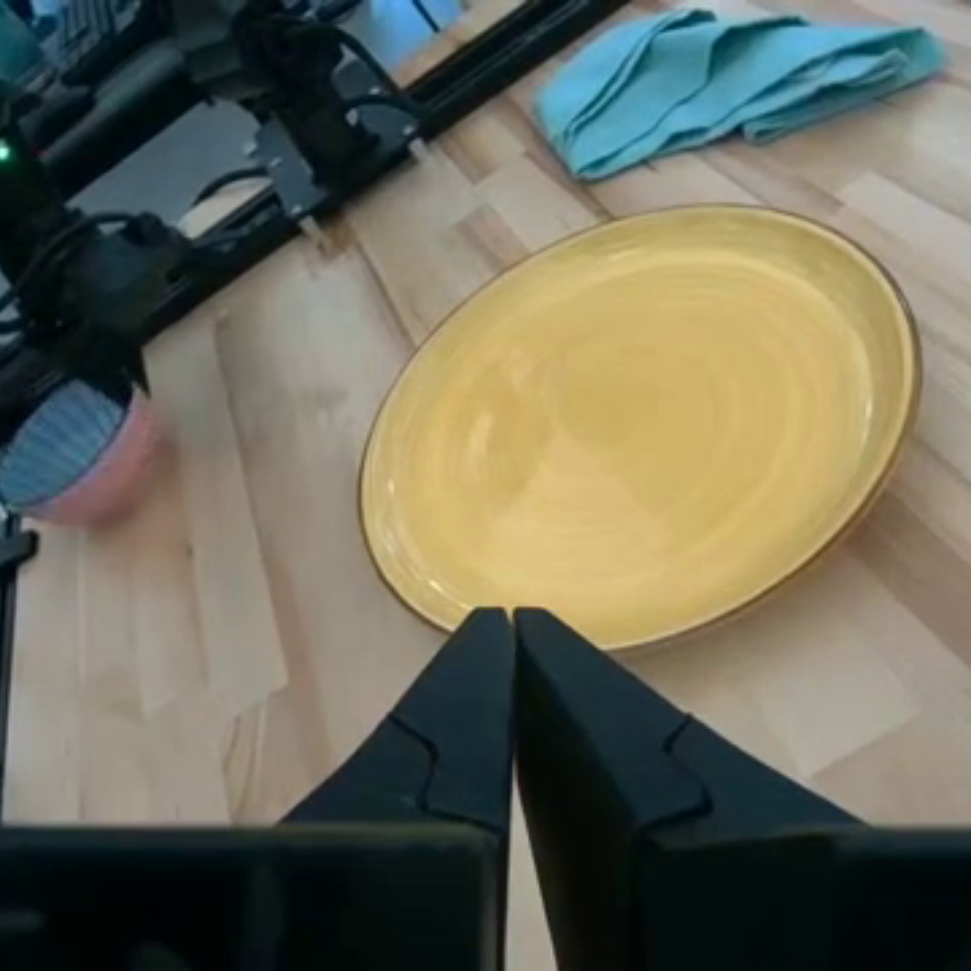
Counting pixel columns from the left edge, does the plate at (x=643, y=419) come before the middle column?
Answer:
No.
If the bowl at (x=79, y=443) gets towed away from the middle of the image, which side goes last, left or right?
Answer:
Right.
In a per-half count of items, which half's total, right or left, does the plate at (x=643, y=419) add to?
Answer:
Right.
